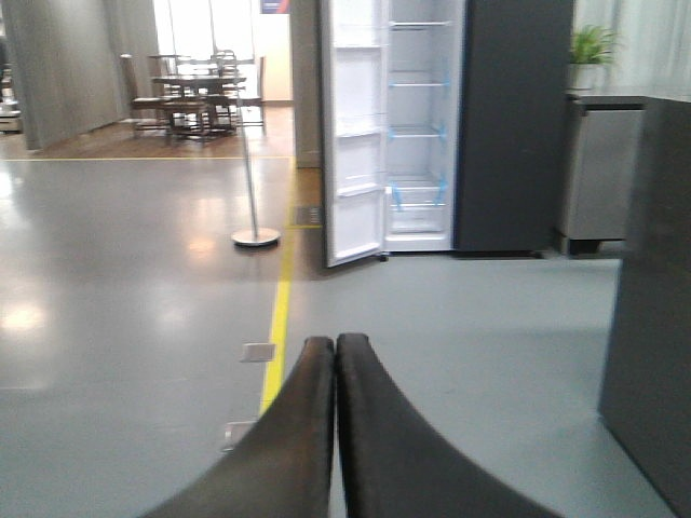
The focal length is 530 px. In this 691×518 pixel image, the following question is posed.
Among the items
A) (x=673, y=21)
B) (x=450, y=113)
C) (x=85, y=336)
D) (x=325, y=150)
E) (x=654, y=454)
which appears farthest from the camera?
(x=673, y=21)

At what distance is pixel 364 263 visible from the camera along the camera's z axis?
106.41 inches

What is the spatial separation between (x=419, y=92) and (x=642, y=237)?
186.9 cm

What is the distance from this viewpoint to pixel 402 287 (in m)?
2.412

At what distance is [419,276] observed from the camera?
2534 mm

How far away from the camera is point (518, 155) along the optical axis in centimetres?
258.2

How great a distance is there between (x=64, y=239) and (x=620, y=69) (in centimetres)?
331.3

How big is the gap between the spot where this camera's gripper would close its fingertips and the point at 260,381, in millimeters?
1687

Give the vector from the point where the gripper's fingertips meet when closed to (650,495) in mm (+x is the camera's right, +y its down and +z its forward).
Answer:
(744, 581, 1142)

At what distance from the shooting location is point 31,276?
2.633m

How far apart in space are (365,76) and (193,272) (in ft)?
4.087

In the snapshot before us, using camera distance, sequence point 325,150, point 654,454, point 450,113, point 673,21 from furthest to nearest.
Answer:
point 673,21, point 450,113, point 325,150, point 654,454

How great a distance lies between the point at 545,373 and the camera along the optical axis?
68.87 inches

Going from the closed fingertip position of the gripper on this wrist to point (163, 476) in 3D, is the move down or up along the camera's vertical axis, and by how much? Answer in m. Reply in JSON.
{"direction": "down", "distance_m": 0.577}

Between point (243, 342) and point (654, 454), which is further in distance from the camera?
point (243, 342)

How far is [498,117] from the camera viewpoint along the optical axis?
2521 mm

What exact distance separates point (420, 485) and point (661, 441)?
1.507 metres

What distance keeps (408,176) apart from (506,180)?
0.648 meters

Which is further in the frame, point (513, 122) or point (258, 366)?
point (513, 122)

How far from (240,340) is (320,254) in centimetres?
94.2

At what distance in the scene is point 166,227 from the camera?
337.3 centimetres

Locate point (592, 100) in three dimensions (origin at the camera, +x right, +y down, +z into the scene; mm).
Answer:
(1221, -643, 2546)

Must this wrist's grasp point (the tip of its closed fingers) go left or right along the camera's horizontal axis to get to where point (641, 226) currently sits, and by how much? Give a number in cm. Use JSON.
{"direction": "right", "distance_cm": 75.5}

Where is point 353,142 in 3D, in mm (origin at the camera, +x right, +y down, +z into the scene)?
(89, -422, 2404)

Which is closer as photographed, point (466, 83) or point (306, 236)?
point (466, 83)

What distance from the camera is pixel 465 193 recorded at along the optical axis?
2.636 meters

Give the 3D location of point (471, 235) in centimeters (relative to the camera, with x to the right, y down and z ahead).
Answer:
(69.5, -0.3, 270.7)
